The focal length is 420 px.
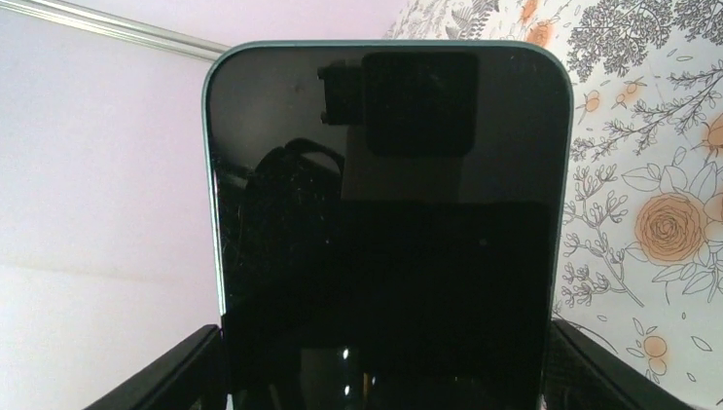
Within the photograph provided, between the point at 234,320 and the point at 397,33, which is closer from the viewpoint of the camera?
the point at 234,320

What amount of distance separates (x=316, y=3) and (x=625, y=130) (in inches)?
22.70

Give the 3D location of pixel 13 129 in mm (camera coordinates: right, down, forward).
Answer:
(-561, -122, 693)

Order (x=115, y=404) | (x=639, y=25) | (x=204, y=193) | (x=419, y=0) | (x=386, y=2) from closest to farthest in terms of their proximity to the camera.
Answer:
(x=115, y=404), (x=639, y=25), (x=419, y=0), (x=386, y=2), (x=204, y=193)

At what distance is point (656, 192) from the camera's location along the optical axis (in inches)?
9.12

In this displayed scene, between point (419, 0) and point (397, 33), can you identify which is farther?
point (397, 33)

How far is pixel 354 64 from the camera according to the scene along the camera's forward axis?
0.090 metres

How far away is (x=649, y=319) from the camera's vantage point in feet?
0.735

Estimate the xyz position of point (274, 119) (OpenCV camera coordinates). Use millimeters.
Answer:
(-19, -19, 93)

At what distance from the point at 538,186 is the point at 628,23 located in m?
0.251

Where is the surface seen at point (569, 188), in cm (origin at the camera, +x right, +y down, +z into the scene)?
(15.0, -1.2, 29.3)

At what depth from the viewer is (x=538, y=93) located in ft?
0.284

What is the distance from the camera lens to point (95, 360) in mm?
668

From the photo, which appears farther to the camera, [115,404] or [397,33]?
[397,33]

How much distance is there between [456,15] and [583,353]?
0.506m

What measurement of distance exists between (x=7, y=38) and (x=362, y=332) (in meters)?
0.907

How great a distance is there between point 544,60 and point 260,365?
9.1cm

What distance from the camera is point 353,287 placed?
0.095 m

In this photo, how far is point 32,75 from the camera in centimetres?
71.8

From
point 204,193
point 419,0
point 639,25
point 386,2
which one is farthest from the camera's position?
point 204,193

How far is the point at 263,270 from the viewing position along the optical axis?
0.316ft

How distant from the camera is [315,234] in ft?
0.312
